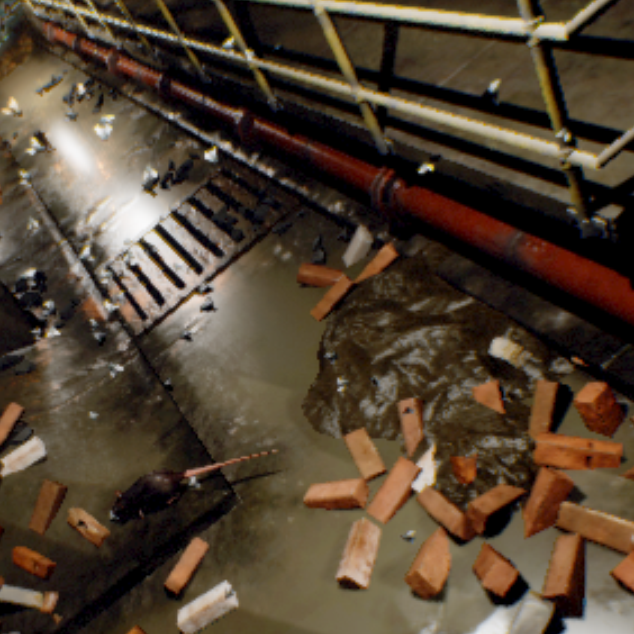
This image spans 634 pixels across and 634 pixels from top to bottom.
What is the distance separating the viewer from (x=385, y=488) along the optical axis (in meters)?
3.47

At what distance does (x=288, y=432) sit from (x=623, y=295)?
1.80 metres

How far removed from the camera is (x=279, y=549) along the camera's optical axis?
11.6ft

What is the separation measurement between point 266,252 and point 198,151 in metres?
2.30

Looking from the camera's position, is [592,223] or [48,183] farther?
[48,183]

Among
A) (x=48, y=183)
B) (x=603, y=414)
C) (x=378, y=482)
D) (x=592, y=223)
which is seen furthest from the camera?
(x=48, y=183)

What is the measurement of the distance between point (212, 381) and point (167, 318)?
99 centimetres

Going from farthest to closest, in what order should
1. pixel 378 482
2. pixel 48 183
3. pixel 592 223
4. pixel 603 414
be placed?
pixel 48 183 → pixel 378 482 → pixel 603 414 → pixel 592 223

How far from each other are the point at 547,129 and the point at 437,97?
2.43 feet

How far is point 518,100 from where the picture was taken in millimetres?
3520

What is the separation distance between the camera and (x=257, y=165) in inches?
245

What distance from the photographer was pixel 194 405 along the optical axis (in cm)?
460

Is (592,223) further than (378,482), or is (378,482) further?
(378,482)

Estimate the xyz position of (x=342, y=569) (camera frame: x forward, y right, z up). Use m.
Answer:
(3.22, 0.10, -1.16)

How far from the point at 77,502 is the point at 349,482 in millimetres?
1734

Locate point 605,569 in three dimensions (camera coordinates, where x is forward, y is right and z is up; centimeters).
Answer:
(290, 107, -98)

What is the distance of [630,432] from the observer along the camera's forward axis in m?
3.28

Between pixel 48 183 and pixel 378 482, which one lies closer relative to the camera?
pixel 378 482

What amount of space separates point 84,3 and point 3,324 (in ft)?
19.9

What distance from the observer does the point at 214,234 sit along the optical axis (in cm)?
594

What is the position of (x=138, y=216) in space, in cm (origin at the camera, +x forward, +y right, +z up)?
(693, -177, 94)

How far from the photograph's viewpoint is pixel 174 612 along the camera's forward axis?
3.52 meters

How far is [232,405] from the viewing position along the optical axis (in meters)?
4.44
